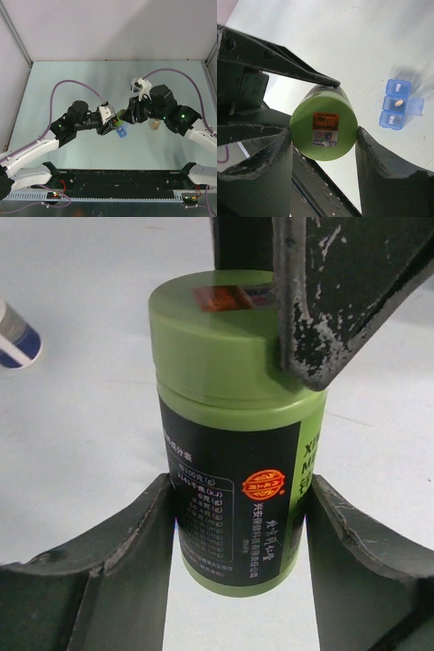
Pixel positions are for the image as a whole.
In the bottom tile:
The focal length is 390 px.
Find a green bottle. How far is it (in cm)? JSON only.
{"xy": [235, 443], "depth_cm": 10.1}
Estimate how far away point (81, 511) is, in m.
0.35
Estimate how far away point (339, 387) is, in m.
0.36
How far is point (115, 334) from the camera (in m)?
0.41
